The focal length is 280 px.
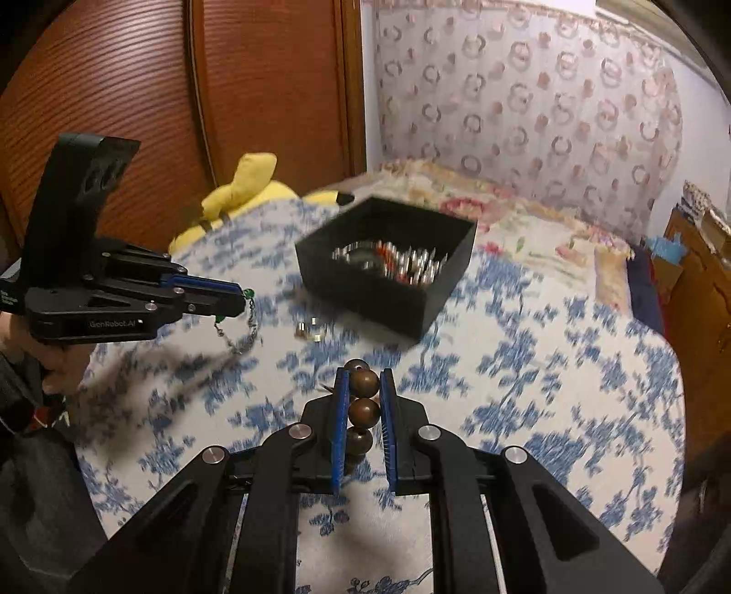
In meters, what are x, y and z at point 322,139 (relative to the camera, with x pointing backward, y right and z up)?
(-1.098, -0.185, 0.762)

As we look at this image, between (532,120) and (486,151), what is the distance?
0.434 m

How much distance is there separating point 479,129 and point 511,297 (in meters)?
1.912

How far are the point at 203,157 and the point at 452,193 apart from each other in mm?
1032

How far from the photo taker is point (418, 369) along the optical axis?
0.680 ft

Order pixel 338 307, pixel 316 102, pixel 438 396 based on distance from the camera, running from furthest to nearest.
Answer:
1. pixel 316 102
2. pixel 338 307
3. pixel 438 396

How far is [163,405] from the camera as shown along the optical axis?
0.187m

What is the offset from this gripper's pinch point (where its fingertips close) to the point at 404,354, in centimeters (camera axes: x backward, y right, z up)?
(-8.9, 3.1, 0.0)

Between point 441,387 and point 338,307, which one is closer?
point 441,387

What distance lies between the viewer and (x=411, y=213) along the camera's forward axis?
0.291 metres

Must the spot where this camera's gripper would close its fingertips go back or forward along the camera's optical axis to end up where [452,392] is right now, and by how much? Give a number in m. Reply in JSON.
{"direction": "forward", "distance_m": 0.062}

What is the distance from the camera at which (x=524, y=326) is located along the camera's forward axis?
22.8 centimetres

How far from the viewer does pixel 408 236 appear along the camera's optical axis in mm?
308

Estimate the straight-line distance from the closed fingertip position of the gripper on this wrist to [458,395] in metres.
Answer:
0.094

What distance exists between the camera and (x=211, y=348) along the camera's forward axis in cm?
23.1

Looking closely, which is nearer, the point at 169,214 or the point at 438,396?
the point at 438,396

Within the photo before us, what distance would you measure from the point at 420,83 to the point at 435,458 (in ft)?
7.441

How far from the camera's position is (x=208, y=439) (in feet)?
0.553

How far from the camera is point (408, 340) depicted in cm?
22.8

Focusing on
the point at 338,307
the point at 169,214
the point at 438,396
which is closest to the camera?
the point at 438,396

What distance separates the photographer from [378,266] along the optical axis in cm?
28.8

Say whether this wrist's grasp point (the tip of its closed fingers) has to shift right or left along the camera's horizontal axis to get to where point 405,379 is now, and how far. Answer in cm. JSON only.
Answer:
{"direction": "right", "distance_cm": 3.0}

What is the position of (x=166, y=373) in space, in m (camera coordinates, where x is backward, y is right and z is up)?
(-0.210, -0.183, -0.061)

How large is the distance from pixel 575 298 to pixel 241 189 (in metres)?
0.719

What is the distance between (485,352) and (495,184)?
78.36 inches

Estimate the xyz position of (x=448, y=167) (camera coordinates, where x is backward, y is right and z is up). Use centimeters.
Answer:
(-188.1, 64.1, 106.7)

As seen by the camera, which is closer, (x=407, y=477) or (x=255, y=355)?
(x=407, y=477)
